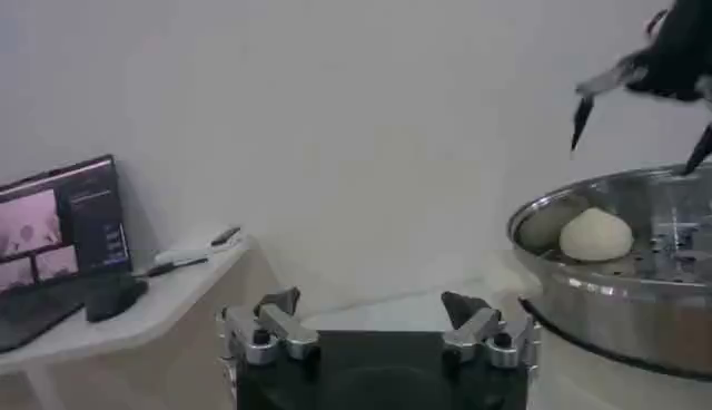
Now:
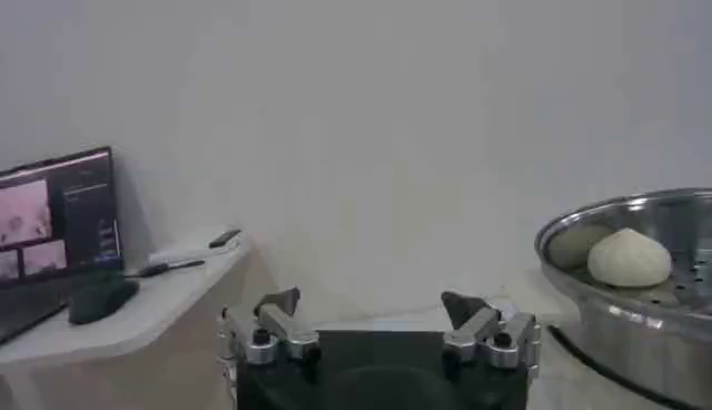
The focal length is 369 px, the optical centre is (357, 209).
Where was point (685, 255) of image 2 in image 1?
[644, 230]
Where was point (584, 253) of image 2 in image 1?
[555, 233]
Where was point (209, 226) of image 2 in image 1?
[210, 225]
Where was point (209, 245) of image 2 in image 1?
[211, 243]
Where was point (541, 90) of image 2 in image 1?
[518, 80]
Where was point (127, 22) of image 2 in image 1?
[120, 34]
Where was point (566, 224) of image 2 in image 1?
[536, 208]
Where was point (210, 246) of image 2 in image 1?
[213, 244]
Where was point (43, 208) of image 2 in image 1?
[52, 217]
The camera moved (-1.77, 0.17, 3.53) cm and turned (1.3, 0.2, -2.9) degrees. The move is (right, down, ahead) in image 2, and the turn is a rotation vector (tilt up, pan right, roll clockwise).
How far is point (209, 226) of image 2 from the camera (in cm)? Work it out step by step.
Match in image 1: (210, 225)
Lens distortion: small
Corrected for the turn = (210, 225) rotated by (-1.3, -0.2, 2.9) degrees = (208, 226)
Disparity in x = 208 − 209 = -1 px, too small to triangulate
Depth by eye ≈ 76.4 cm
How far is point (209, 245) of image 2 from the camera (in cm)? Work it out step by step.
Match in image 1: (211, 243)
Lens distortion: small
Corrected for the turn = (211, 243) rotated by (-1.3, -0.2, 2.9) degrees = (207, 244)
Disparity in x = 207 − 209 = -2 px, too small to triangulate
Depth by eye ≈ 69.3 cm
